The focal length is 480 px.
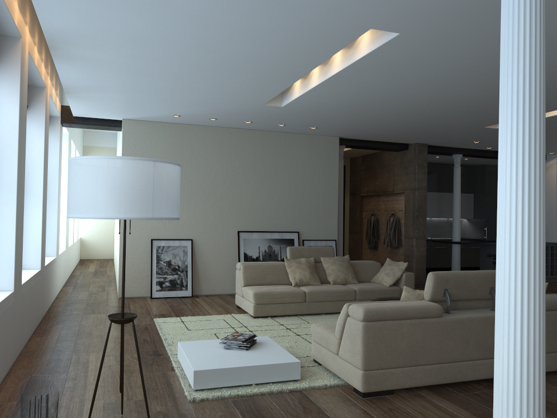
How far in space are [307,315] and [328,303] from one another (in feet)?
1.13

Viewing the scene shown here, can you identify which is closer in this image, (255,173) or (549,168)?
(255,173)

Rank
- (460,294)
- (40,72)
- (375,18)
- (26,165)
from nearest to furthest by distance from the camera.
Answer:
(375,18), (460,294), (40,72), (26,165)

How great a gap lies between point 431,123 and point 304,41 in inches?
169

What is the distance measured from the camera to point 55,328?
5824 mm

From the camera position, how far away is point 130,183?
2826mm

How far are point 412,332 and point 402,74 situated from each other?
9.51 feet

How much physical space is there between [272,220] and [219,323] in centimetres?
308

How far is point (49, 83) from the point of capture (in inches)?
254

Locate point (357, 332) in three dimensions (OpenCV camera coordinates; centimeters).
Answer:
(62, 97, 380)

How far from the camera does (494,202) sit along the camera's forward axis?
1351 centimetres

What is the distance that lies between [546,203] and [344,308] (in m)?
9.56

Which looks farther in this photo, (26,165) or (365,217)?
(365,217)

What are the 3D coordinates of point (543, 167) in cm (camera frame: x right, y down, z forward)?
(101, -16, 183)

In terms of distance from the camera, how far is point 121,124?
834 centimetres

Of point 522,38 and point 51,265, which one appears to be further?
point 51,265

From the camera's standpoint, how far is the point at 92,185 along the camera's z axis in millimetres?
2813

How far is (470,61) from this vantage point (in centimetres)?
485

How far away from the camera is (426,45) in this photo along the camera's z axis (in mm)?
4450

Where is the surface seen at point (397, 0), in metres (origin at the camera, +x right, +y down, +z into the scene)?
(0.88, -1.53, 3.54)

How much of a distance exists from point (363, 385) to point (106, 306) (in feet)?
15.9

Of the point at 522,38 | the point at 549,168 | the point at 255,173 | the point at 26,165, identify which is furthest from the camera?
the point at 549,168

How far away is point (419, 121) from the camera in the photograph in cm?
785
